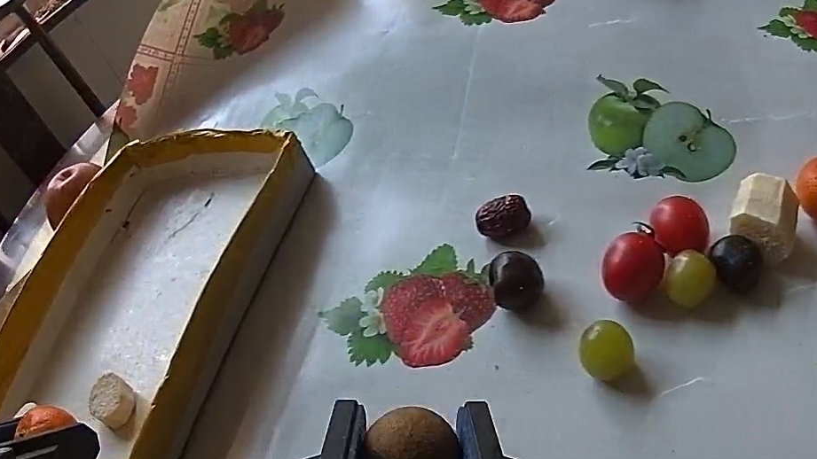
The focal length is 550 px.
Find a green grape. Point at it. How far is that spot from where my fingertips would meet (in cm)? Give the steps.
Where the fingertips would meet: at (411, 427), depth ≈ 12.9 cm
Green grape: at (606, 348), depth ≈ 21.3 cm
Ahead = object depth - fingertip depth = 21.3 - 12.9 = 8.4 cm
Right of the fingertips ≈ 8.1 cm
Down from the fingertips ≈ -0.7 cm
Distance = √(ahead² + right² + down²) = √(8.4² + 8.1² + (-0.7)²) = 11.7 cm
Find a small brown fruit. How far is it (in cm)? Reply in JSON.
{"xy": [409, 448], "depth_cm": 10.5}
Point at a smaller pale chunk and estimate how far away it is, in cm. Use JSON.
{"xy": [764, 208], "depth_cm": 21.2}
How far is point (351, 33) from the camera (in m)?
0.426
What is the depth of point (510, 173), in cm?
31.5
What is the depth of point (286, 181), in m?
0.339
